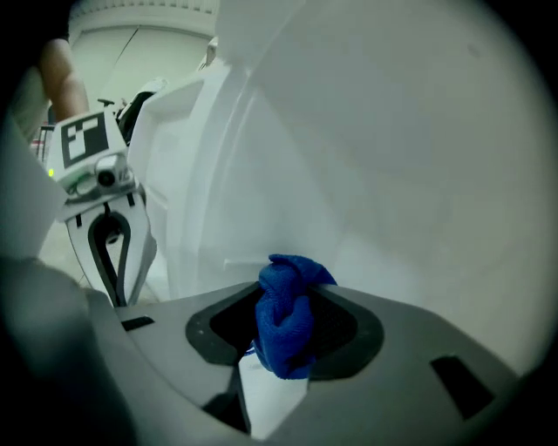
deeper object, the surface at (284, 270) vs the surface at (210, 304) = the surface at (284, 270)
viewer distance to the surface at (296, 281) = 95 mm
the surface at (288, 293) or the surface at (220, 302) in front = the surface at (220, 302)
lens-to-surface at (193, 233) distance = 108 mm
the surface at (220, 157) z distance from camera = 96 mm
